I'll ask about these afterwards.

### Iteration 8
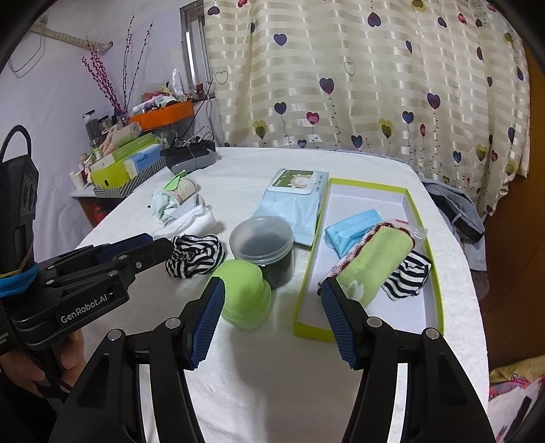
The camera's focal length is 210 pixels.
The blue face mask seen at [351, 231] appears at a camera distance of 24.8 centimetres.
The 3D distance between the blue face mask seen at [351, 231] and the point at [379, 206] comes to 13.6 centimetres.

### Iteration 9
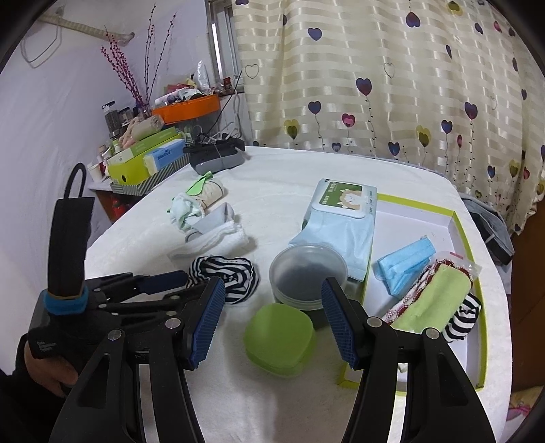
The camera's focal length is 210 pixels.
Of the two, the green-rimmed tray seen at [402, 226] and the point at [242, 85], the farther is the point at [242, 85].
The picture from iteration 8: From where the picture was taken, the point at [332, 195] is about 37.3 centimetres away.

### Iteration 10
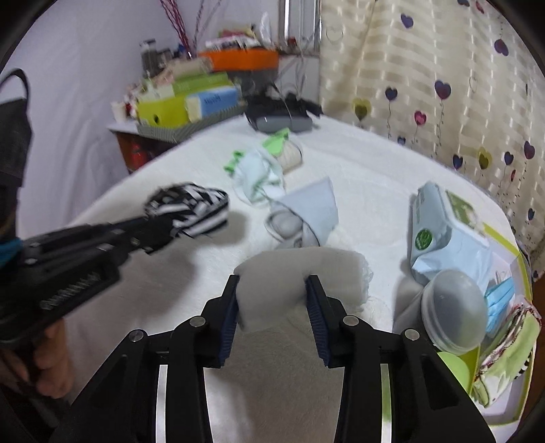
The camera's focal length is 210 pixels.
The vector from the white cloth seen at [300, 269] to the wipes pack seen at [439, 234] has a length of 14.8 centimetres.
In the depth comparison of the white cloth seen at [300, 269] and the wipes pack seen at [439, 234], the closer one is the white cloth.
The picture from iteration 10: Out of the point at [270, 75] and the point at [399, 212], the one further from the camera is the point at [270, 75].

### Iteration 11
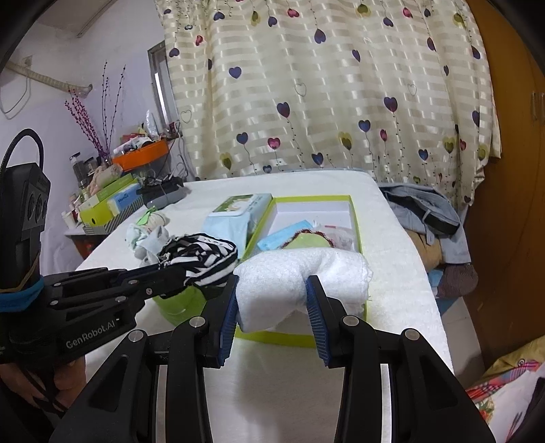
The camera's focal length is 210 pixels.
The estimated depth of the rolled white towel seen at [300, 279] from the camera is 10.9 centimetres.
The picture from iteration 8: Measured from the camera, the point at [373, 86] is 53.8 centimetres away.
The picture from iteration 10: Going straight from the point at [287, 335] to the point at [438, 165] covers 51.1 centimetres.
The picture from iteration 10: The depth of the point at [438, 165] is 37.0 centimetres.
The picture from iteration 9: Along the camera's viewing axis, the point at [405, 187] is 37.2 centimetres out.
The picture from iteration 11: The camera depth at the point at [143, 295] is 11.8 centimetres.
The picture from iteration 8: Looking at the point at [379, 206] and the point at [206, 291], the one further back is the point at [379, 206].
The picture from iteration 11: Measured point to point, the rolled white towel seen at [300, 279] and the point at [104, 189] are 82.3 centimetres apart.
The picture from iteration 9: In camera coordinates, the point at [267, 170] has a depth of 48.5 centimetres.
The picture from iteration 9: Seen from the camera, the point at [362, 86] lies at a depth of 53.0 centimetres.
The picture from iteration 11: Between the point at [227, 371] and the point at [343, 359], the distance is 16.5 centimetres.
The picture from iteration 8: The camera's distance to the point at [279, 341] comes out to 18.6 centimetres.
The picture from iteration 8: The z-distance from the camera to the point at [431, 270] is 19.1 centimetres.
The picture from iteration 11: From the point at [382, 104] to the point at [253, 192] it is 61.4 centimetres.
